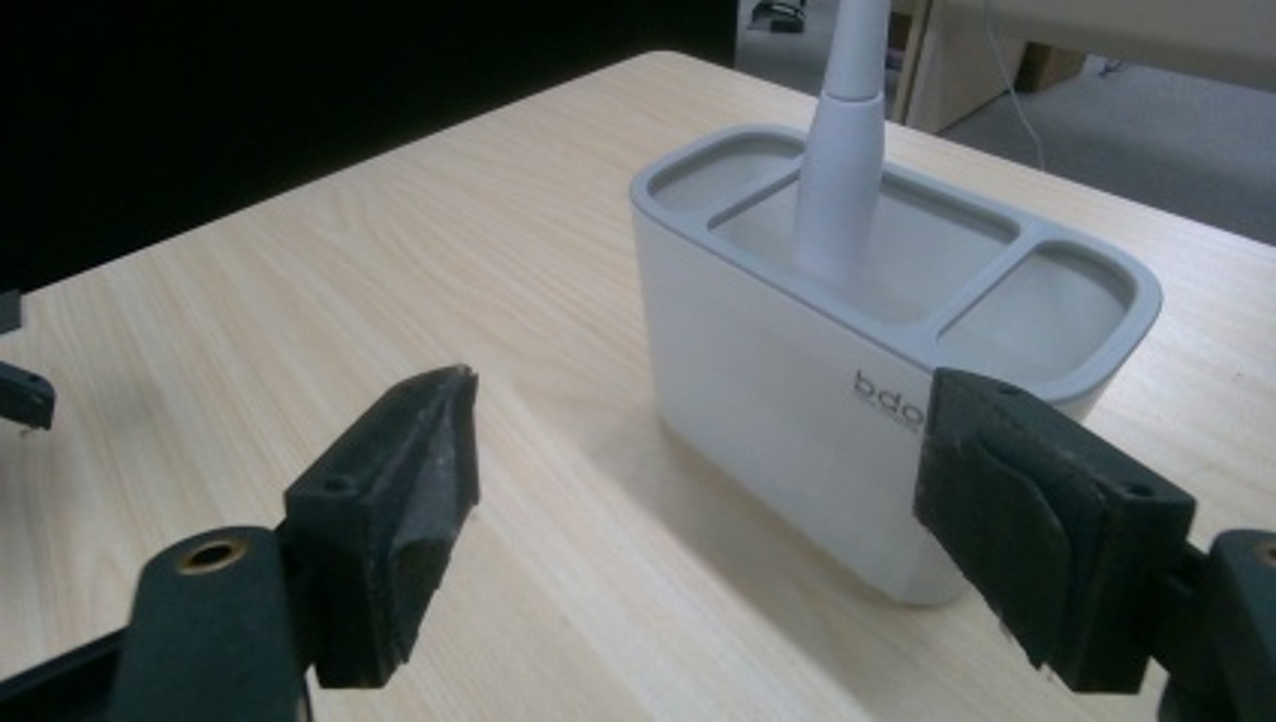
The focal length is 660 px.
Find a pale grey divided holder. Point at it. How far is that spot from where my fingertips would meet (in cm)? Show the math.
Where the fingertips would meet: at (688, 399), depth ≈ 11.2 cm
Pale grey divided holder: at (795, 359), depth ≈ 18.9 cm
Forward = object depth − fingertip depth = 18.9 − 11.2 = 7.7 cm
Right of the fingertips ≈ 3.7 cm
Down from the fingertips ≈ -0.7 cm
Total distance = √(forward² + right² + down²) = √(7.7² + 3.7² + (-0.7)²) = 8.6 cm
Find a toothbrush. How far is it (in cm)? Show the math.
Pixel: (838, 185)
Edge pixels: (810, 133), (884, 145)
Size in the image = √((884 − 810)² + (145 − 133)²) = 75 px
Physical size ≈ 2.1 cm
Distance = focal length × physical size / size in the image = 660 × 2.1 / 75 = 18.5 cm
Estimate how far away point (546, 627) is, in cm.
23.1
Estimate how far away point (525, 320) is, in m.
0.350
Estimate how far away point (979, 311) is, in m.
0.172
